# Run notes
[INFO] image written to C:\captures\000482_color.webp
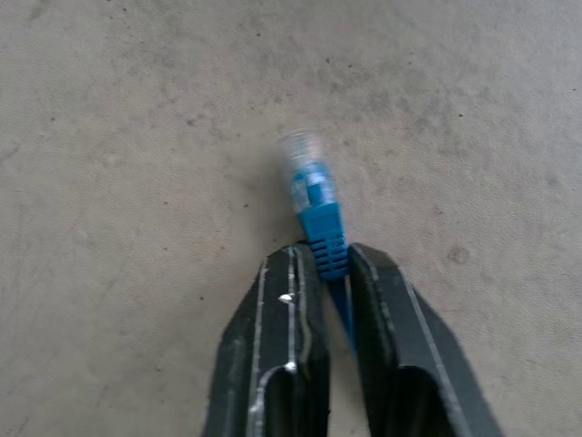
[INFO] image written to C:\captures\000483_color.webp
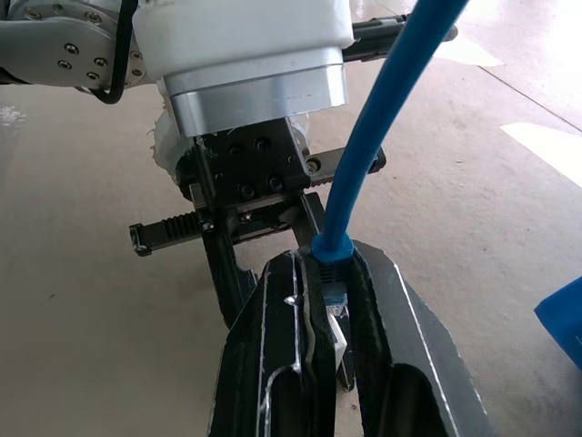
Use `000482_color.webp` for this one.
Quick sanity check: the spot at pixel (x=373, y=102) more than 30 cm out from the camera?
no
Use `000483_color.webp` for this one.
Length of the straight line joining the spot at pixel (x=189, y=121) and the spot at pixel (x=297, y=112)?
That's roughly 2.6 cm.
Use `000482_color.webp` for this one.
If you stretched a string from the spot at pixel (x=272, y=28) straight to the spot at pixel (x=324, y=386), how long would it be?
Looks like 10.2 cm.
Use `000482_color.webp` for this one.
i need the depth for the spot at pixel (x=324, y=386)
That's 6.4 cm.
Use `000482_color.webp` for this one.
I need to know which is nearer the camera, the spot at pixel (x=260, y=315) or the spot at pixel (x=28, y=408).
It's the spot at pixel (x=260, y=315).
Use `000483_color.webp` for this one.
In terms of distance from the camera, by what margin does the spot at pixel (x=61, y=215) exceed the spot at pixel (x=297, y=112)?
By about 11.4 cm.
